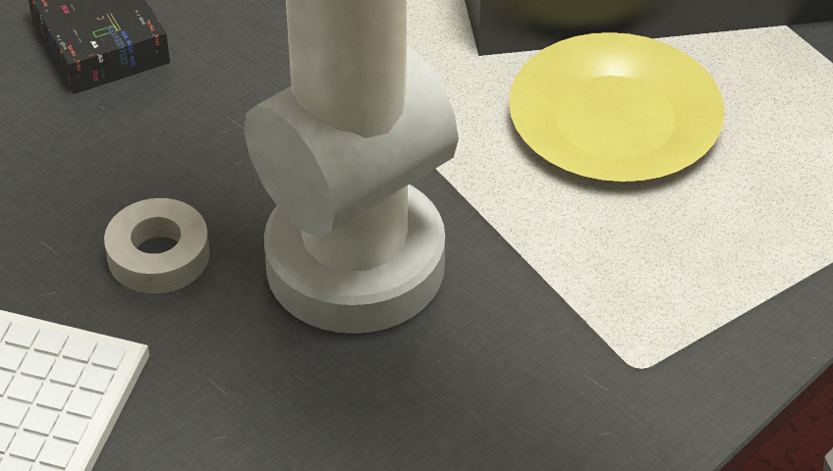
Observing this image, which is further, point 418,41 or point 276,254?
point 418,41

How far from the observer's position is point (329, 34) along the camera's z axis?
1.042 meters

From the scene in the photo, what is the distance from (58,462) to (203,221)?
0.201 meters

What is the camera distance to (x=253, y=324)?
1.200 meters

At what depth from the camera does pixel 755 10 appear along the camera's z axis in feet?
4.496

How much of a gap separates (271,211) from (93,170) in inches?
5.00

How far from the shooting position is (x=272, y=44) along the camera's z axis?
4.513 feet

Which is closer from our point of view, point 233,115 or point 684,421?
point 684,421

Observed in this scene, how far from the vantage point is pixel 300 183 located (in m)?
1.117

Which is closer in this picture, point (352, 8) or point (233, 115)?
point (352, 8)

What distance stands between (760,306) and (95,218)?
43.4 cm

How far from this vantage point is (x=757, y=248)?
123.9 centimetres

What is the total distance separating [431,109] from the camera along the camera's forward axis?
1.121 meters

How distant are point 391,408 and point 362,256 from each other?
95 millimetres

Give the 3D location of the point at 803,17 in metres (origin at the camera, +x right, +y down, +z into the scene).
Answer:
(0.278, -0.157, 1.382)

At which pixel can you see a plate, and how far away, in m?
(616, 107), 1.322 m

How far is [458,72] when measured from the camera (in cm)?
135.2

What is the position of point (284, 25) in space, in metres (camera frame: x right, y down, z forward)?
(-0.095, -0.152, 1.390)
